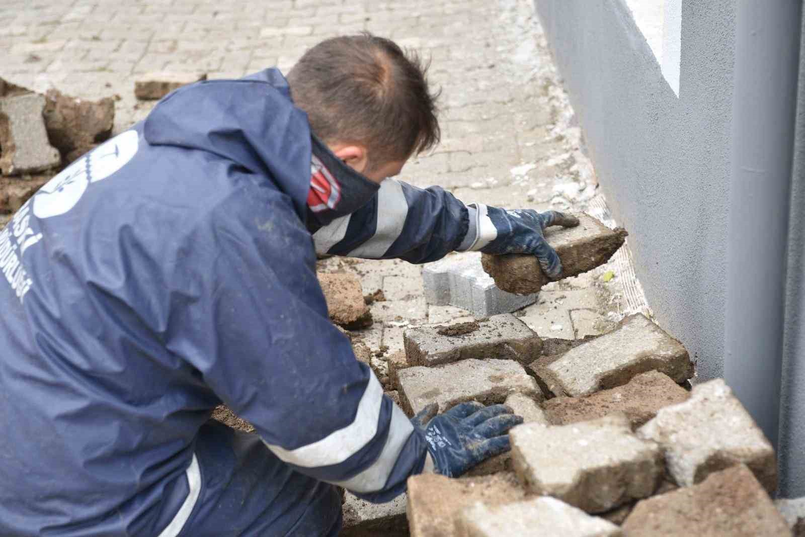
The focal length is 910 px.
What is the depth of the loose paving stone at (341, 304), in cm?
461.3
